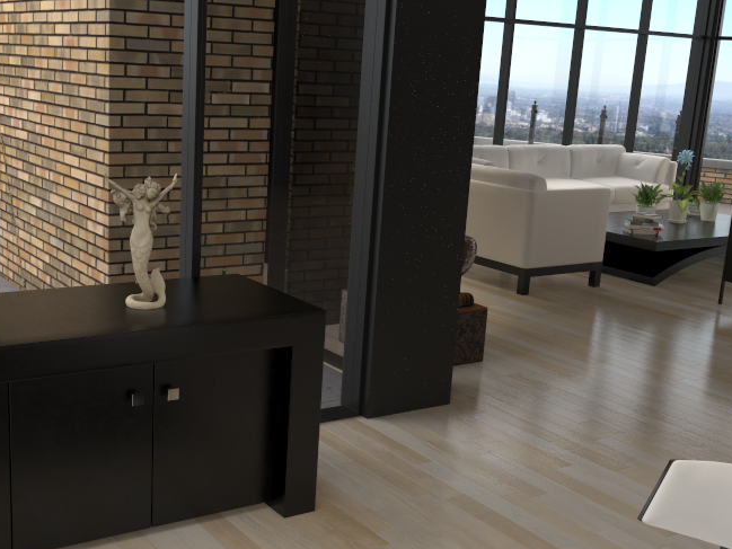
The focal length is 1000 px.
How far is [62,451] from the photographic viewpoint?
298 centimetres

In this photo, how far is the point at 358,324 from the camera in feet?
14.6

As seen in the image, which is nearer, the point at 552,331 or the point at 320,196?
the point at 320,196

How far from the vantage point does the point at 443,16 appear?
427cm

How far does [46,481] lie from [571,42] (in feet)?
28.4

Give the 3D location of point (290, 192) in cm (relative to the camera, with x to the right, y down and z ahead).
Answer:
(-31, -34, 412)

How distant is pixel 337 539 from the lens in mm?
3317

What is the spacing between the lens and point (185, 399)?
3.20 metres

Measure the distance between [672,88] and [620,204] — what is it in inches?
91.0

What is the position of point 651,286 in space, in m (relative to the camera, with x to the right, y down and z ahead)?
(2.18, 0.10, 7.83)

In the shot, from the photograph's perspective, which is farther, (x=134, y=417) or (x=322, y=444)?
(x=322, y=444)

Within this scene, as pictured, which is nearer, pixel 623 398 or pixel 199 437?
pixel 199 437

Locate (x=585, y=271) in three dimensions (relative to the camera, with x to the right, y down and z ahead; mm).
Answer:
(1633, -21, 7572)

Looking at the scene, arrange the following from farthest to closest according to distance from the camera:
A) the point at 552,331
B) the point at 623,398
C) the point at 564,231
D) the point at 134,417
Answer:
the point at 564,231, the point at 552,331, the point at 623,398, the point at 134,417

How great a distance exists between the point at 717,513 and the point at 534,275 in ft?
16.1

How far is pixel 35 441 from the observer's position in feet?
9.59

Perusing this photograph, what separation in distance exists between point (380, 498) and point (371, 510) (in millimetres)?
108

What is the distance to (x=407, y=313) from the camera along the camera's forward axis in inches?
177

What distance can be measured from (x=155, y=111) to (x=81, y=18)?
16.6 inches

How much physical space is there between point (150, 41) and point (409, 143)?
1.22 m

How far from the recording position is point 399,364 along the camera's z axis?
14.9 feet

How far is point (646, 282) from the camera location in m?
7.89

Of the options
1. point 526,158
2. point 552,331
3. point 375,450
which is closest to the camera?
point 375,450
